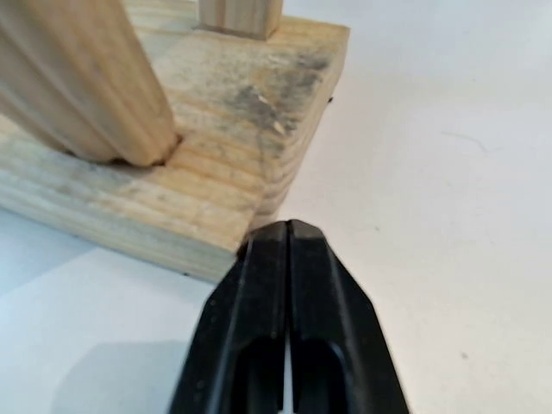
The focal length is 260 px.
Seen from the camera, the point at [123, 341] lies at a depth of 0.08 meters.
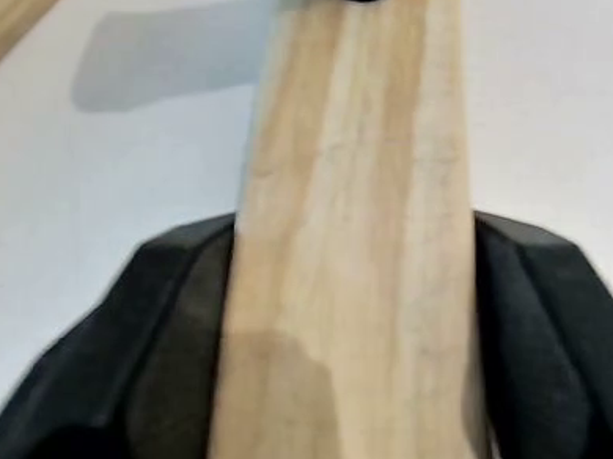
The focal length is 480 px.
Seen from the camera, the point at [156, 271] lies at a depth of 0.07 meters.
